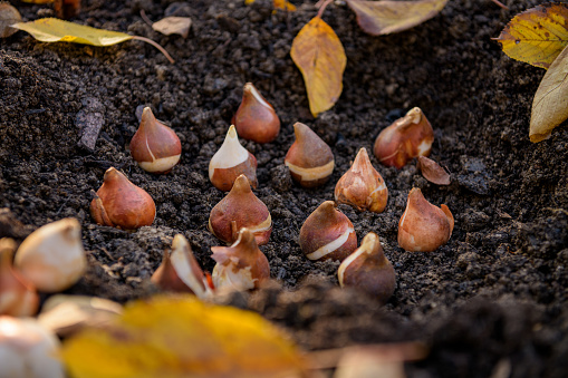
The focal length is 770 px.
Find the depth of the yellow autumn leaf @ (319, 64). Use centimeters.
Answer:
56.9 cm
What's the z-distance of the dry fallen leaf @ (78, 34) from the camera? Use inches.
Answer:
21.4 in
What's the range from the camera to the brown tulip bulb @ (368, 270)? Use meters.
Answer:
0.430 m
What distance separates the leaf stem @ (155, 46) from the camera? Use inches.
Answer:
22.5 in
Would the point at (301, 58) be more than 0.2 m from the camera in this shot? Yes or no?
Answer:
Yes
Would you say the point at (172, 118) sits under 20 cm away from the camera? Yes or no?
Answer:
No
